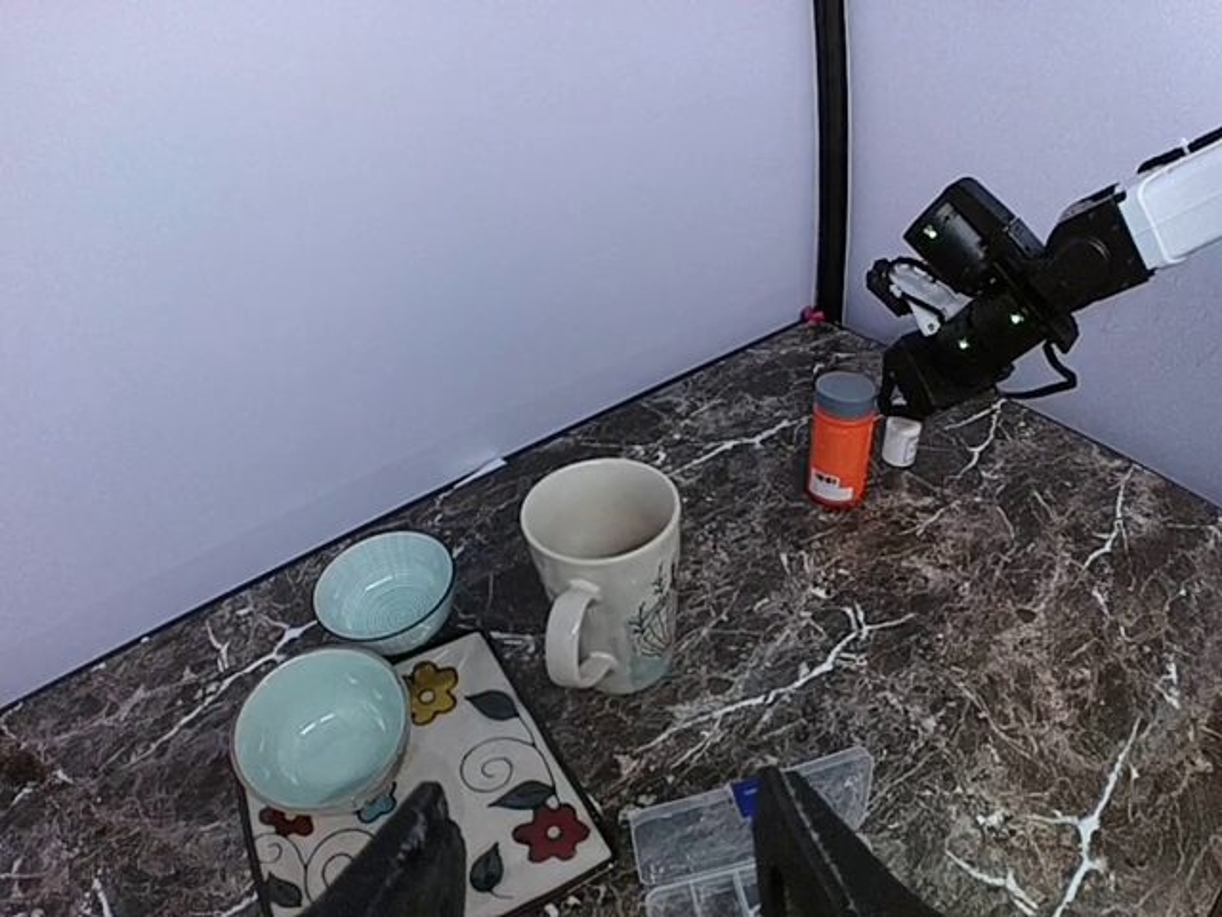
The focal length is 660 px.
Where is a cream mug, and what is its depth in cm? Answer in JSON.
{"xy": [608, 562], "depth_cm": 33.8}
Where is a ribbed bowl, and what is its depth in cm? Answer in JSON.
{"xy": [382, 589], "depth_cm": 48.8}
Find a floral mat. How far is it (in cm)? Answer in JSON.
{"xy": [508, 765], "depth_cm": 37.7}
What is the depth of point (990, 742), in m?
0.345
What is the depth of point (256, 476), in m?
0.545
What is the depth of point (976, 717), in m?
0.361
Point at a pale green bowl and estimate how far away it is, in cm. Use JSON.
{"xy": [321, 732], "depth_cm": 37.3}
